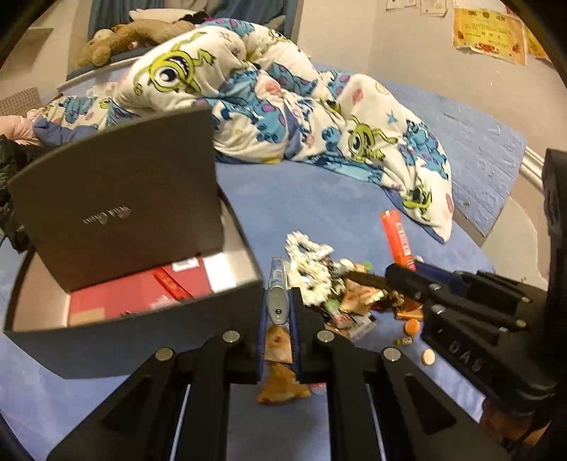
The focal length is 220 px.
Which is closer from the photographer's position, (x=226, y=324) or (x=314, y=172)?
(x=226, y=324)

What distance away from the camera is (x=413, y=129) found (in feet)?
2.02

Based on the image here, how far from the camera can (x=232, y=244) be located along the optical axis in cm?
28.1

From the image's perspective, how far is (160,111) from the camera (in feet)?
1.50

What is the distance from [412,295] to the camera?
0.413 ft

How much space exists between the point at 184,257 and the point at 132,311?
0.12 meters

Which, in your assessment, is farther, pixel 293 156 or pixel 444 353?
pixel 293 156

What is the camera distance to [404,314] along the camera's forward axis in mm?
272

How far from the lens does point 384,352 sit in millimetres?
61

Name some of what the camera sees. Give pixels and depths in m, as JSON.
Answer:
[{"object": "raised lid", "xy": [120, 190], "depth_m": 0.208}, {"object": "slim patterned blue-grey tube", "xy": [276, 287], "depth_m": 0.110}, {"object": "open dark box", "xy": [134, 330], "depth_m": 0.136}, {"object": "lighter", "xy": [397, 238], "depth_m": 0.158}]

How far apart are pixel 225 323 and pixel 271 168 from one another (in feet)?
1.75

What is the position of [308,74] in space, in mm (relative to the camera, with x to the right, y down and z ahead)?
(113, -606, 640)

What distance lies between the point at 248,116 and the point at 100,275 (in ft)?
1.84

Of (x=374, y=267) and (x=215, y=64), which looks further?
(x=215, y=64)

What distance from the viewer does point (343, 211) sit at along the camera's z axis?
485 mm

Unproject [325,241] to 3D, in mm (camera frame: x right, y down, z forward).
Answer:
(90, 8, 401)

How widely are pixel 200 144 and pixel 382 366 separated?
260 mm

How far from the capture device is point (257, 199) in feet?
1.62
